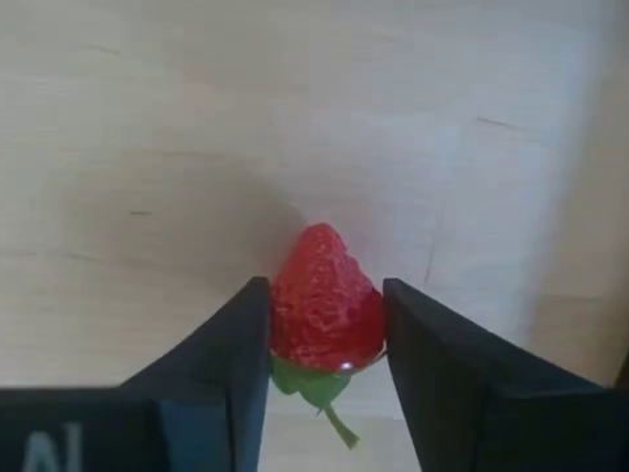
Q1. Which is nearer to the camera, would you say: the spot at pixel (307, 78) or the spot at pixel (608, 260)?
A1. the spot at pixel (307, 78)

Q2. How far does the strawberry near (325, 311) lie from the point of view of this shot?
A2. 99 mm

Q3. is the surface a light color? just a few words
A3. yes, it's light colored

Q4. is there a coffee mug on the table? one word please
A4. no

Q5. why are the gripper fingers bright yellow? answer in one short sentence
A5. the gripper fingers are actually black, not yellow.

